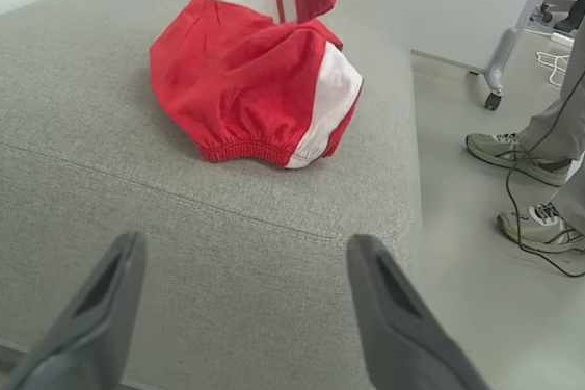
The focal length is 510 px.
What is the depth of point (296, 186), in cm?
42.1
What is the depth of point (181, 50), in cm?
43.2
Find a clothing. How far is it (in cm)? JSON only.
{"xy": [243, 85], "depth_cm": 39.8}
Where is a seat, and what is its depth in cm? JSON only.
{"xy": [47, 115], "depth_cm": 42.4}
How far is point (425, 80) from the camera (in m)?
1.81
